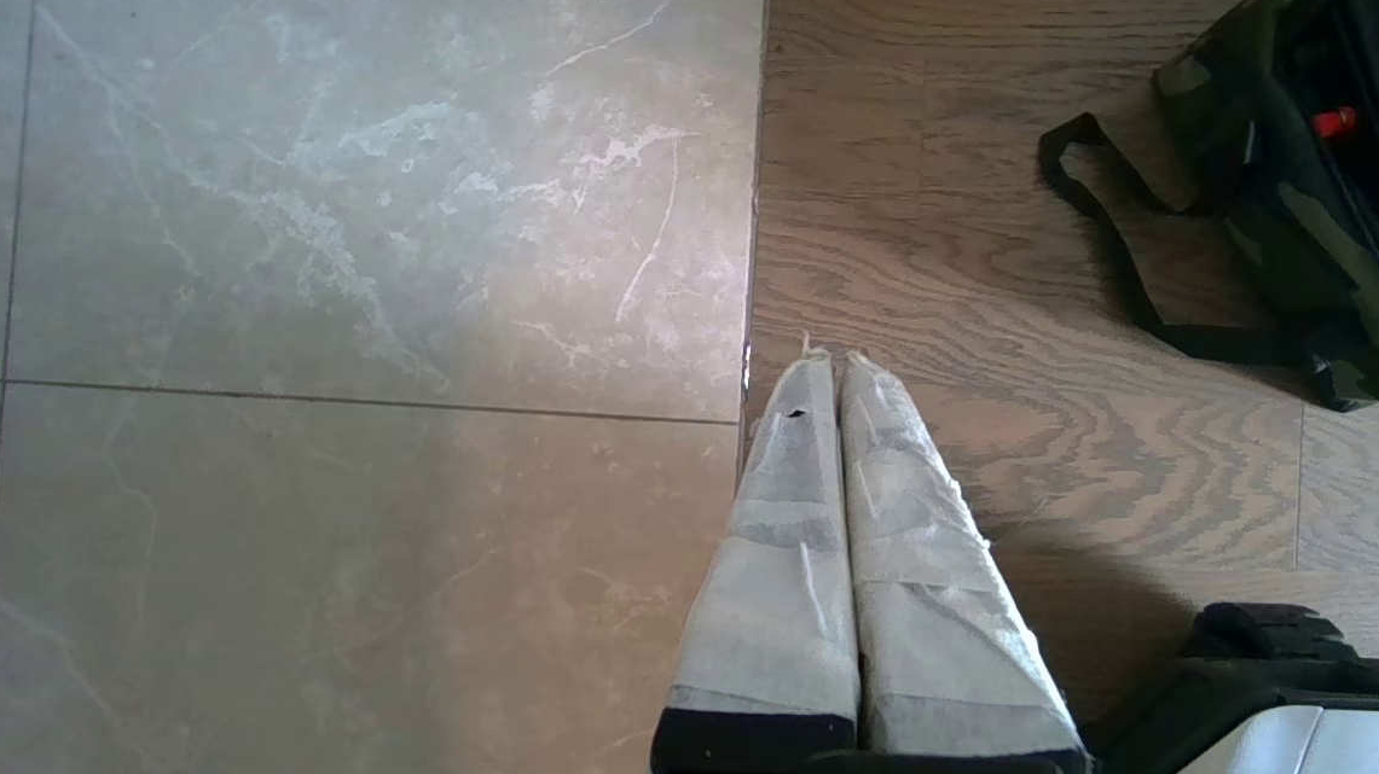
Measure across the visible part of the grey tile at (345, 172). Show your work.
Real span ~ 59.5 cm
Edges: (26, 154), (750, 197)
Apparent span = sqrt((750 - 26)**2 + (197 - 154)**2) = 725 px
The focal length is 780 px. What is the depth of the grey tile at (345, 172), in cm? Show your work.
Distance from the camera = focal length * real span / apparent span = 780 * 59.5 / 725 = 64.0 cm
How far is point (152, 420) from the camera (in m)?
0.62
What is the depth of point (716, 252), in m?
0.62
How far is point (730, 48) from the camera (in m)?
0.62
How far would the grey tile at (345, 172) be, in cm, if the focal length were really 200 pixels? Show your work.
Distance from the camera = focal length * real span / apparent span = 200 * 59.5 / 725 = 16.4 cm
